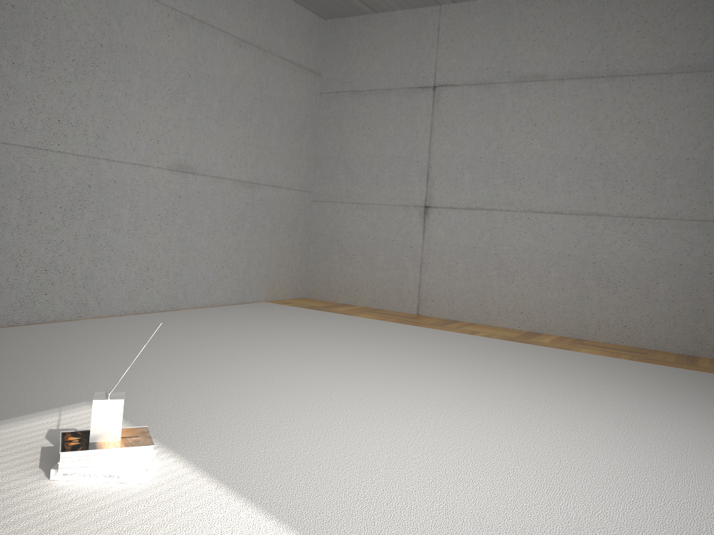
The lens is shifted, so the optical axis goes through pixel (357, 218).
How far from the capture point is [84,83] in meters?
4.41

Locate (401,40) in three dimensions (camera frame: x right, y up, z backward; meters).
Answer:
(0.47, 1.87, -6.45)

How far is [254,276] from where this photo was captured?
20.2ft

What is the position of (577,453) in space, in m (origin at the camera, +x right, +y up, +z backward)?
(0.86, -0.92, -2.41)

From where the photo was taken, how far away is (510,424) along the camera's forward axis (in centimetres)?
272

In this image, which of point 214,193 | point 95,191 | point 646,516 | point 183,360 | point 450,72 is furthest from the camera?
point 450,72

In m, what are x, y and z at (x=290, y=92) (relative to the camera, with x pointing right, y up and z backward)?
(-0.70, 1.32, -6.48)

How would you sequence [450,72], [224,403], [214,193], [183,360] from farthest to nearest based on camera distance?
1. [450,72]
2. [214,193]
3. [183,360]
4. [224,403]

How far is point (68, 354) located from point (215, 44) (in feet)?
10.3

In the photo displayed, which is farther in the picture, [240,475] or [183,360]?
[183,360]

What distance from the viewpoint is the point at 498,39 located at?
592 centimetres

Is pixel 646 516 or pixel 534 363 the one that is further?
pixel 534 363

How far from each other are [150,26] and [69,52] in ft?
2.56

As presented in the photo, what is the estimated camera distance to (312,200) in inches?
272

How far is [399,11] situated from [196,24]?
224 cm

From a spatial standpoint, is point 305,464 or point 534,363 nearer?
point 305,464

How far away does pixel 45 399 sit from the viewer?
2.57 m

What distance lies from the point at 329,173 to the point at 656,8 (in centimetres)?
351

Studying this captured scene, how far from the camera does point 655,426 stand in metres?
2.85

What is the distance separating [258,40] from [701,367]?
4.71 meters

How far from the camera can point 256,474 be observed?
6.47ft

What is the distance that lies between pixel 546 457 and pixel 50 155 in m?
3.64

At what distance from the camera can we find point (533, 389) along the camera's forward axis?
3.41 m
